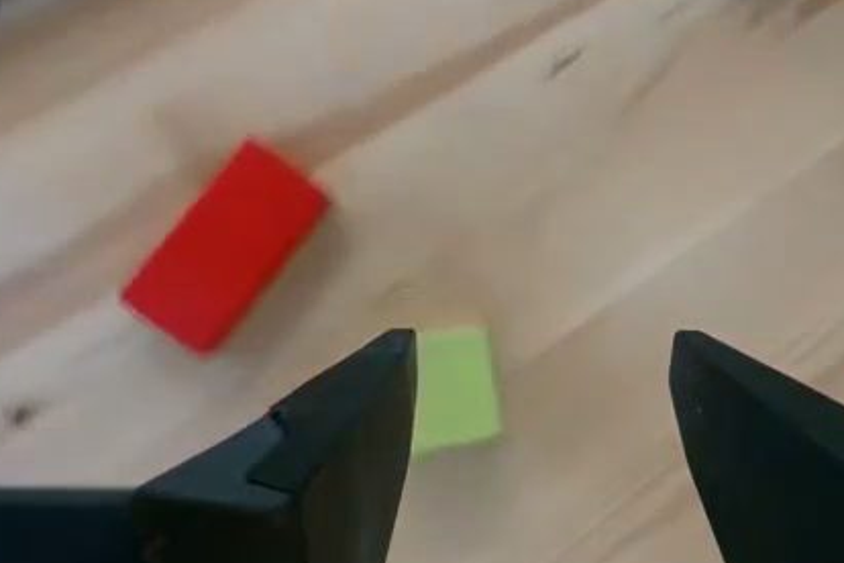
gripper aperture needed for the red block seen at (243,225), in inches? 1.1 in
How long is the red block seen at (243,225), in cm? 5.7 cm
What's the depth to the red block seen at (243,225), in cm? 18.4 cm
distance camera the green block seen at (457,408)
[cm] 18.6 cm
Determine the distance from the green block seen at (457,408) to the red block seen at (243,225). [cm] 7.9 cm
